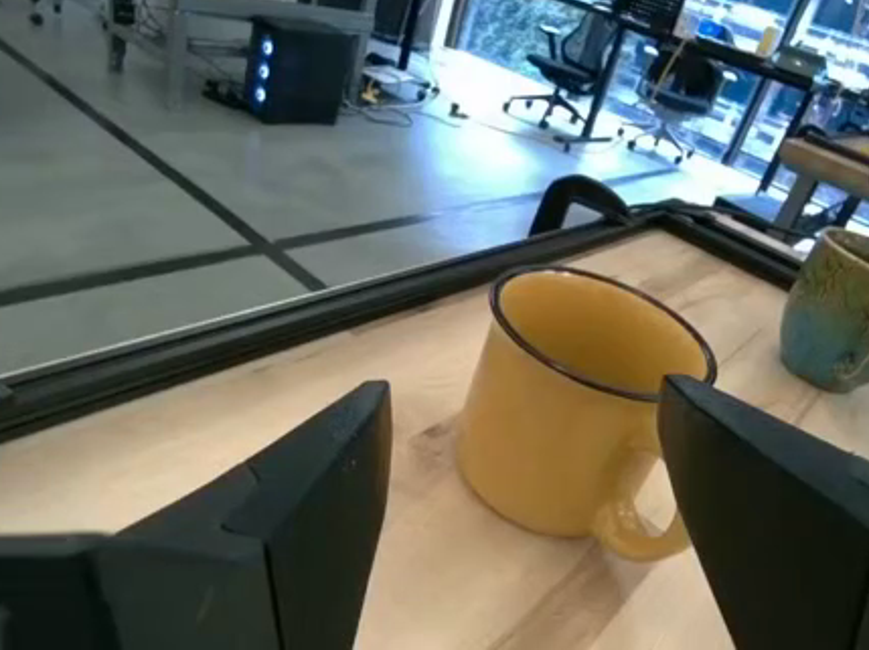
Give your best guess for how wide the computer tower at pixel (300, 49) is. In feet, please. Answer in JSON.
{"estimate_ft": 1.6}

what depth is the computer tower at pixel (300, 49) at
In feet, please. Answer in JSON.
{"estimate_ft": 10.0}

